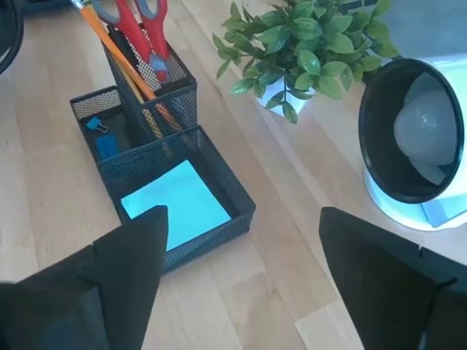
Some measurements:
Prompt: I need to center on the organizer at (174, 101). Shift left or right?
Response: Left

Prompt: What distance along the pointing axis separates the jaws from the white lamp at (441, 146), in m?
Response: 0.130 meters

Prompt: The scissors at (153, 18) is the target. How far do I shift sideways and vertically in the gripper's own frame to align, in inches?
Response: Left: 2.5 inches; up: 3.3 inches

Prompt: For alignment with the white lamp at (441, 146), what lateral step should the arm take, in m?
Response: Right: 0.157 meters

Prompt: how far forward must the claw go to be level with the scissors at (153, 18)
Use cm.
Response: 19.1 centimeters

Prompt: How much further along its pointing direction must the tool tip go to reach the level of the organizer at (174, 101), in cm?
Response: 19.0 centimeters

